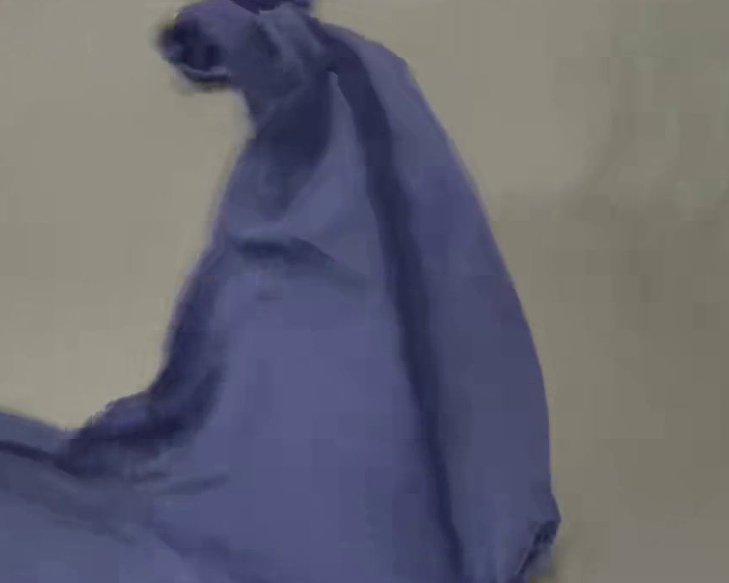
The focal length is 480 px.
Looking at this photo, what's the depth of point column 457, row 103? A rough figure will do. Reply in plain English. It's 218 mm away.
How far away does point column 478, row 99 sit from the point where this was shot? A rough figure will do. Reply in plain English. Its depth is about 217 mm.
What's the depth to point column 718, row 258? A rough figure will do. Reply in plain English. It's about 155 mm away.
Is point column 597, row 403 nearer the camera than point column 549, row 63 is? Yes.
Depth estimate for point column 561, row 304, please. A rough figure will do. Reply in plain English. It's about 159 mm away.
